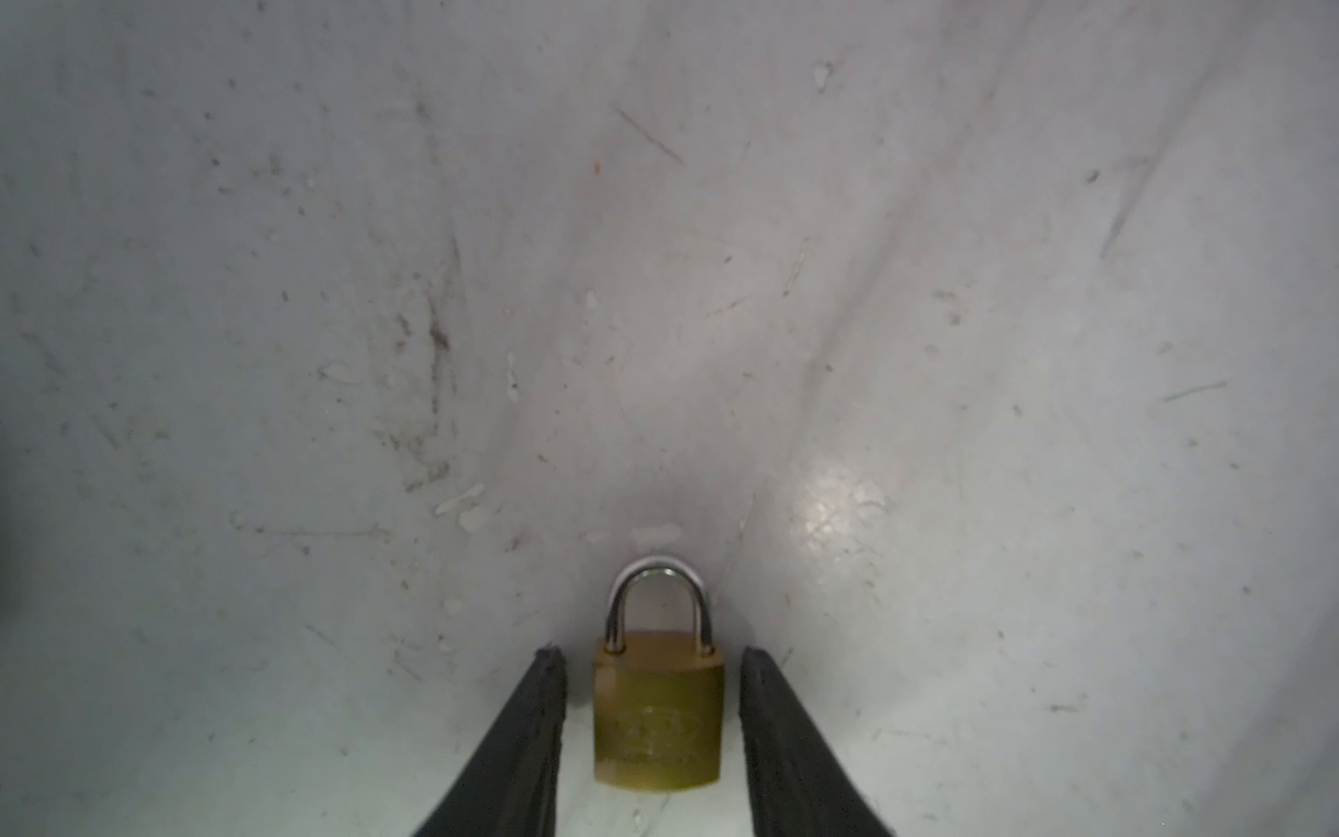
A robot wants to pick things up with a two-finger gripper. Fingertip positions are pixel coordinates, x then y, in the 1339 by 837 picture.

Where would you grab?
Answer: [[544, 694], [776, 700]]

